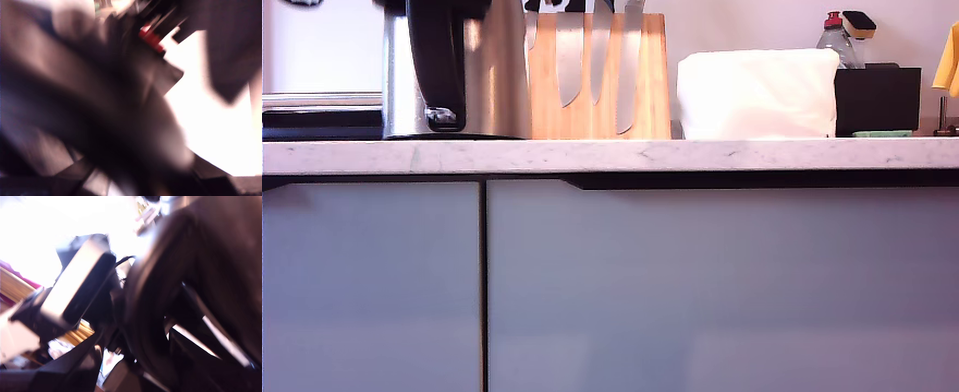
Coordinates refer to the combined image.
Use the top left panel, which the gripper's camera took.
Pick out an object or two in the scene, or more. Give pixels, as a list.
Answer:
- dark mass (102,114)

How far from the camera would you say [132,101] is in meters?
0.092
